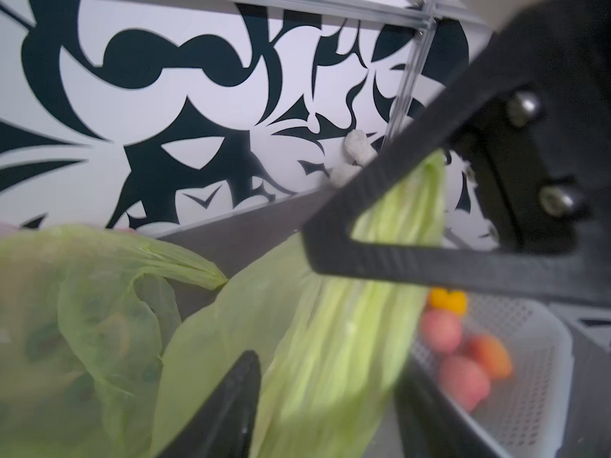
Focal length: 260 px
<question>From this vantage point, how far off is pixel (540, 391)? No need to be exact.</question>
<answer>34 centimetres</answer>
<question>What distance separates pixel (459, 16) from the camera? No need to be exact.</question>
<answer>58 centimetres</answer>
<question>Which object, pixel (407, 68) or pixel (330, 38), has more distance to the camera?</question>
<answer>pixel (407, 68)</answer>
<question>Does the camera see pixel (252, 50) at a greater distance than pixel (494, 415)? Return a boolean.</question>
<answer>true</answer>
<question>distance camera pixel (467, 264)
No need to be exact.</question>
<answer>6 centimetres</answer>
